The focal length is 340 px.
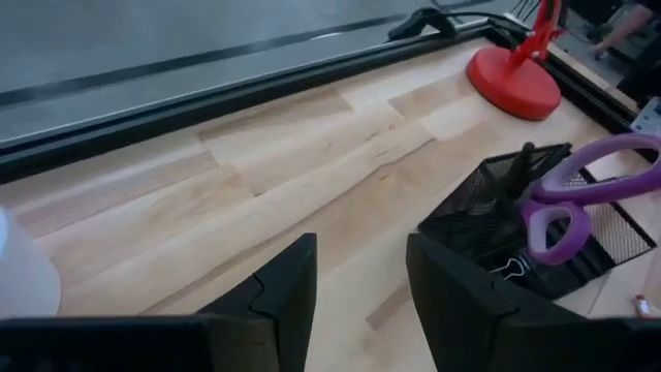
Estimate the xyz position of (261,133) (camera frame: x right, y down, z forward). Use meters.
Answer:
(-0.070, -0.056, 0.327)

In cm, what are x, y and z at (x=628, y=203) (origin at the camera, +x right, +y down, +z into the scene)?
(39.7, 1.6, 44.5)

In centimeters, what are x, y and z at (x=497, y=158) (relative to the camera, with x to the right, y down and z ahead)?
(11.8, -2.3, 23.9)

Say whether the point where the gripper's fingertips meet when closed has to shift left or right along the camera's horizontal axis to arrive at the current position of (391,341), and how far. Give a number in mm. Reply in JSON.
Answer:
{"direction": "right", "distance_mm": 33}

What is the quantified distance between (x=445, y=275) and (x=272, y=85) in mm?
314

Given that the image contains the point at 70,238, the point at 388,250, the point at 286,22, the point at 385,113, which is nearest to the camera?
the point at 70,238

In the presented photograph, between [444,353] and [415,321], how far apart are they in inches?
7.70

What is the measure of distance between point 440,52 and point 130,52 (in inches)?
60.33

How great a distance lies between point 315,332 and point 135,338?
0.218 metres

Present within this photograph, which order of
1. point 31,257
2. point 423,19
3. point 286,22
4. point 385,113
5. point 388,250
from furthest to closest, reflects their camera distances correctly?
1. point 286,22
2. point 423,19
3. point 385,113
4. point 388,250
5. point 31,257

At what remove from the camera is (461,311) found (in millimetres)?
71

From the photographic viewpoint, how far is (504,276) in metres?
0.298

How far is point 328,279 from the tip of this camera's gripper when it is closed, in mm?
159

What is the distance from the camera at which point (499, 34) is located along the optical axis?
595 mm

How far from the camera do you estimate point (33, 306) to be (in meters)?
0.167

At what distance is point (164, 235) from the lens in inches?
9.65

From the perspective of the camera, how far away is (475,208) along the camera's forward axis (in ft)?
0.850

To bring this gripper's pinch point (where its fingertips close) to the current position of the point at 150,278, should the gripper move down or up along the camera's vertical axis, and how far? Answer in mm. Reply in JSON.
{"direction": "down", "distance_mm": 40}

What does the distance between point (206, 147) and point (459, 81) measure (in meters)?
0.371

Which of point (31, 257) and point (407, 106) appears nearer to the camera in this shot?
point (31, 257)

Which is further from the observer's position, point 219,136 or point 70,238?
point 219,136

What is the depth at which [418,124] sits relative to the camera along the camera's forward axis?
15.94 inches

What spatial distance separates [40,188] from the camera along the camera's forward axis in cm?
24.0

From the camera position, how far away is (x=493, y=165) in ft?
0.791

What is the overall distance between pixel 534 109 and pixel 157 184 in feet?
1.600

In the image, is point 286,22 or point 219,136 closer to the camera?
point 219,136

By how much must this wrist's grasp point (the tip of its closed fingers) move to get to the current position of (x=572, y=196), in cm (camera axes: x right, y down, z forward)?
(12.2, -1.6, 7.4)
